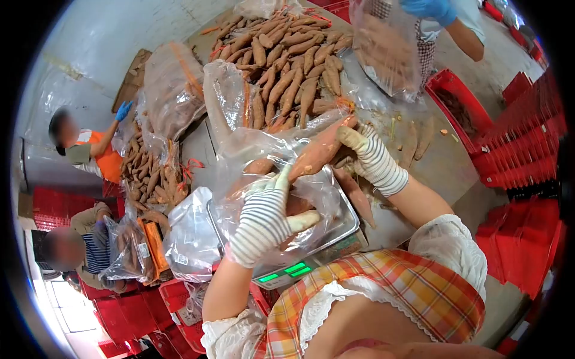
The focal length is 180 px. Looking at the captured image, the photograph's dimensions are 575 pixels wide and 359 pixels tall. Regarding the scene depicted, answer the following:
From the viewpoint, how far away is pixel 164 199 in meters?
0.67

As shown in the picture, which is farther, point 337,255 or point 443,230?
point 337,255

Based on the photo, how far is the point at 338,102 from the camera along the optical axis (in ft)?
1.62

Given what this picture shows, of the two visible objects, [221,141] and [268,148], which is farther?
[221,141]

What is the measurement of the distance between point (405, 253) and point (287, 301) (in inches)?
8.50

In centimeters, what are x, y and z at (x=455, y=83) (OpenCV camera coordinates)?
(133.0, -77.4, 87.6)

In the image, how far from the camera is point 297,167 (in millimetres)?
273

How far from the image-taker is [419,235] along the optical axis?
277 millimetres

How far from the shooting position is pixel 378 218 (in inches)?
18.38

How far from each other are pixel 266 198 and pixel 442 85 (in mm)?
1579

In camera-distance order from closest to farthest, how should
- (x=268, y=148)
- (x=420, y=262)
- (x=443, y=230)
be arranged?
1. (x=420, y=262)
2. (x=443, y=230)
3. (x=268, y=148)

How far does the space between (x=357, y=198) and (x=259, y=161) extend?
0.26 metres

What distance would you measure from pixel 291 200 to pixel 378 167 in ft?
0.56

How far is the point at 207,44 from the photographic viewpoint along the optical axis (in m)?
0.82

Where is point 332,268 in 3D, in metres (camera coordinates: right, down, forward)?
(0.071, 0.155, 0.285)

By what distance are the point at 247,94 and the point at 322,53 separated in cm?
31.1

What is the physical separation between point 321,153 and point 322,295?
21.7 centimetres

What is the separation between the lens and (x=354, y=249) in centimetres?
43.7

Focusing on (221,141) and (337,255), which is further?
(221,141)

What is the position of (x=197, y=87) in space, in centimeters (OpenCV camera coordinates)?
(-35.4, -34.4, 56.5)

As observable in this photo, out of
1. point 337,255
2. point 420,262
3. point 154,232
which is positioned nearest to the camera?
point 420,262

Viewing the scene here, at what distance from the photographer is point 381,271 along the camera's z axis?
0.23 meters

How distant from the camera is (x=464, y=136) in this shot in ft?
2.49
